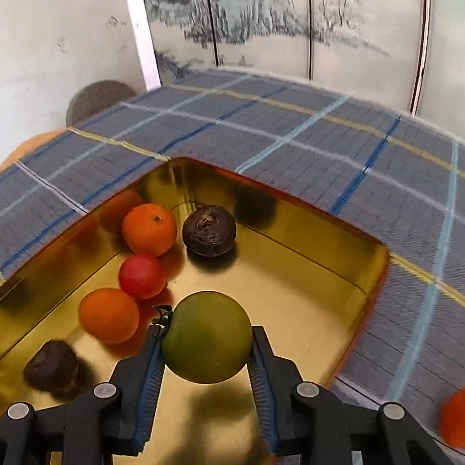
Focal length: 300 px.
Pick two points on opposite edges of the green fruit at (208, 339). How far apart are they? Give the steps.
Real size: about 3.5 cm
Edge pixels: (193, 381), (225, 295)
Apparent size = sqrt((225 - 193)^2 + (381 - 295)^2) = 92 px
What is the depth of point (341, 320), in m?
0.170
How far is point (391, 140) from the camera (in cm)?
31.1
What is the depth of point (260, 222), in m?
0.212
